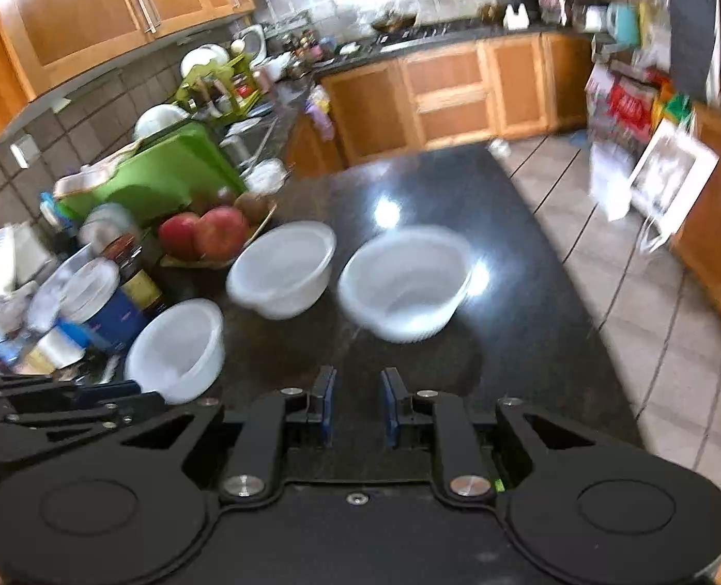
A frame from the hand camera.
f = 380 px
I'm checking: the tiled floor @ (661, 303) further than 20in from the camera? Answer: yes
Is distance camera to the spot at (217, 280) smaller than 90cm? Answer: yes
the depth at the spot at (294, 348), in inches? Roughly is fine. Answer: around 17in
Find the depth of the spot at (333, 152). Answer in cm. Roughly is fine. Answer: around 246cm
